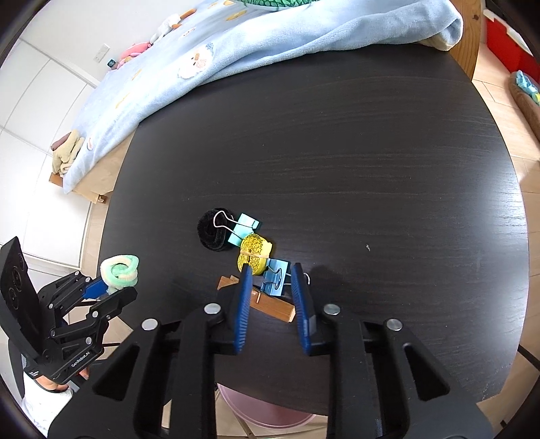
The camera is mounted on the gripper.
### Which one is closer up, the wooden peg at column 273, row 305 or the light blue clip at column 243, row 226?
The wooden peg.

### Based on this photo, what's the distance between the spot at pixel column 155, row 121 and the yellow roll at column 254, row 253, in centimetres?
35.0 cm.

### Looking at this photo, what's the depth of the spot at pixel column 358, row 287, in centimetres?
12.2 cm.

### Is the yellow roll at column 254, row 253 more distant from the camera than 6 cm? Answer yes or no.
Yes.

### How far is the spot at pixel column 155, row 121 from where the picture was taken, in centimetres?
32.7 cm.

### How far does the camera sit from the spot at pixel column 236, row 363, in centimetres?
13.9 cm.

